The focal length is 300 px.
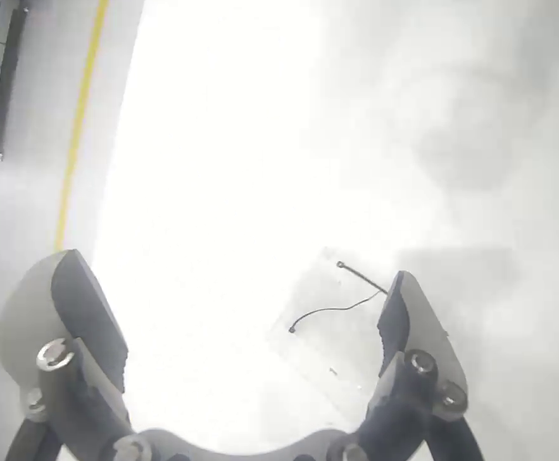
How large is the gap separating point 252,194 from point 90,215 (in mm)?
1672

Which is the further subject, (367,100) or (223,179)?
(223,179)

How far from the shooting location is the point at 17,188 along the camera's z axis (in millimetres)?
2074

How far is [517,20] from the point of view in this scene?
21.9cm

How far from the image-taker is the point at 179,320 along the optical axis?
0.344m

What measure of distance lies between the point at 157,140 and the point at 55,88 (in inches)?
84.56

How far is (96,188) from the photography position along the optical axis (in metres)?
1.606

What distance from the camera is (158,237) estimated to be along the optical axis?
14.48 inches

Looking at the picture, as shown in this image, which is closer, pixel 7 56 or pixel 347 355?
pixel 347 355

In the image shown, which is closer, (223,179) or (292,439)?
(292,439)

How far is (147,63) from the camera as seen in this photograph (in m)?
0.394

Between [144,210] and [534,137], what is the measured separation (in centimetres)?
38.6

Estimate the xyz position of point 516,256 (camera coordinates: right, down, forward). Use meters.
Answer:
(0.156, 0.017, 0.208)

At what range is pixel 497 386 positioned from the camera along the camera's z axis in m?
0.203

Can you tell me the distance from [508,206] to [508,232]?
0.68 inches

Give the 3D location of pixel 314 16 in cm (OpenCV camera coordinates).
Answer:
(3.1, -19.3, 29.0)

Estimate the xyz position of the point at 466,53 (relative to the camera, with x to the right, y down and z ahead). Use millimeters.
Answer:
(134, -126, 233)

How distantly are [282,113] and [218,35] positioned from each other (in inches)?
5.20

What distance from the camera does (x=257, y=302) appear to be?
0.972 ft

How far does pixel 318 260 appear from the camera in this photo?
0.272 m

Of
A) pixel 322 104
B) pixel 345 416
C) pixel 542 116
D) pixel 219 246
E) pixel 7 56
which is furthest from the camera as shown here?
pixel 7 56

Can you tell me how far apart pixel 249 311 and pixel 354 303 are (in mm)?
106

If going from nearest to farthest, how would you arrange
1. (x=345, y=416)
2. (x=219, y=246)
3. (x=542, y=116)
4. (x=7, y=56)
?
(x=542, y=116) → (x=345, y=416) → (x=219, y=246) → (x=7, y=56)
